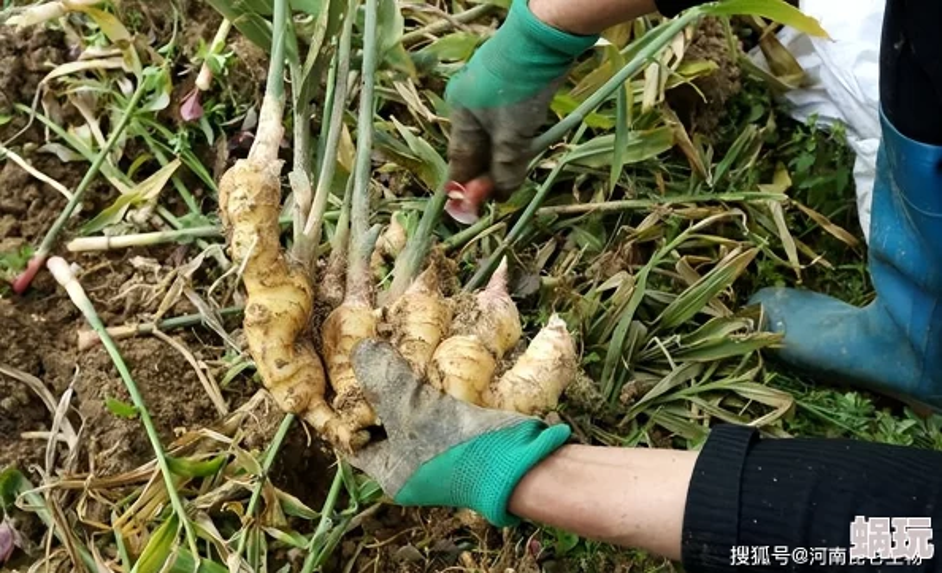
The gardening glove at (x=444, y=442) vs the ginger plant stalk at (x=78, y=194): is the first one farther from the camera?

no

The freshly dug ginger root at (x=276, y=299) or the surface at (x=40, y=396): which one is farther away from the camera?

Looks like the surface at (x=40, y=396).

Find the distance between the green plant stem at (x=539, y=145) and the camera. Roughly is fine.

Somewhere near 43 in.

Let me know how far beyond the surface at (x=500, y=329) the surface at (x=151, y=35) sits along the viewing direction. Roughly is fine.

By about 13 in.

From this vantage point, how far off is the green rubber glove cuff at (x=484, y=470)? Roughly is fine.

The camera is 36 in from the green rubber glove cuff at (x=484, y=470).

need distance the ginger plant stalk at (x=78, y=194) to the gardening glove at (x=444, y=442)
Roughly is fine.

That's roughly 18 in.

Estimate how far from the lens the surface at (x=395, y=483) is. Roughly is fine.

Depth: 38 in.

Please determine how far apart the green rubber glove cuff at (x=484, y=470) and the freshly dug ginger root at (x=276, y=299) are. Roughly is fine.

Approximately 8 in.

